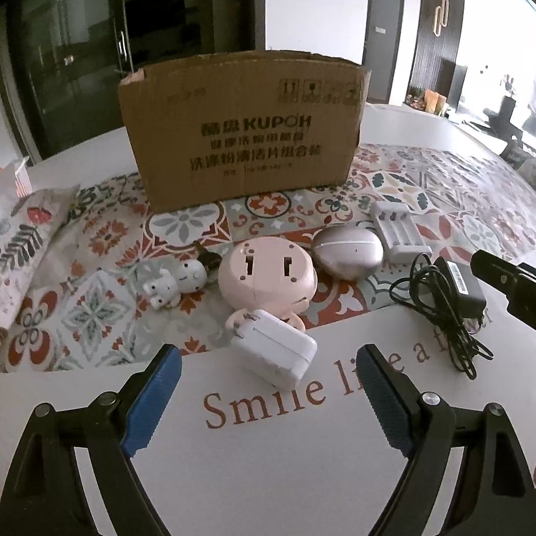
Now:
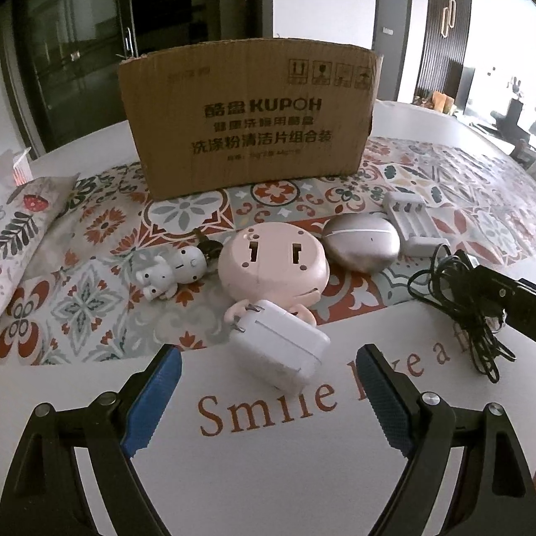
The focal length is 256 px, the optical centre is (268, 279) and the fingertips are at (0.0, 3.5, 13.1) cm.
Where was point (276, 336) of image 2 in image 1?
[271, 341]
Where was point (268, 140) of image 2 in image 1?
[261, 155]
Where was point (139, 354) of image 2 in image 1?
[148, 358]
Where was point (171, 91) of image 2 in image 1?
[170, 111]
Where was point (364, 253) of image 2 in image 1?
[349, 263]
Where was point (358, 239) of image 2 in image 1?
[344, 251]
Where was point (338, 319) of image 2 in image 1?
[326, 323]
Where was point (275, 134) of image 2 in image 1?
[268, 150]
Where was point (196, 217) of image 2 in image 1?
[195, 229]
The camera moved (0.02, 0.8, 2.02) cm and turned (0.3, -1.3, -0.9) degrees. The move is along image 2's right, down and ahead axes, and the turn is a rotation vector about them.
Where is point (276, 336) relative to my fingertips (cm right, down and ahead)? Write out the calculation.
Match in image 1: (271, 341)
Lens distortion: small
With the camera's turn undone = (271, 341) rotated by (-0.3, 1.3, 0.9) degrees = (276, 343)
Shift in y = 343 - 336 = 7 px, too small to triangulate
Estimated depth ≈ 11.1 cm
Right of the camera = (x - centre x) · depth / focal length = (276 - 268) · 11.1 / 256 = 0.3 cm
Down from the camera = (y - centre y) · depth / focal length = (336 - 279) · 11.1 / 256 = 2.5 cm
Offset = (right, down, depth) - fingertips = (0.3, 2.5, 11.1) - (0.0, 3.5, 13.1) = (0.3, -1.0, -2.0) cm
Between the fingers? maybe
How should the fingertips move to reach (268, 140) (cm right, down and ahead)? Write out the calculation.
Match in image 1: (261, 155)
Lens distortion: too large to triangulate
Estimated depth ≈ 20.8 cm
Right of the camera ≈ 0.0 cm
Down from the camera ≈ -12.6 cm
Offset = (right, down, depth) - fingertips = (0.0, -12.6, 20.8) - (0.0, 3.5, 13.1) = (0.0, -16.1, 7.7) cm
Between the fingers? no
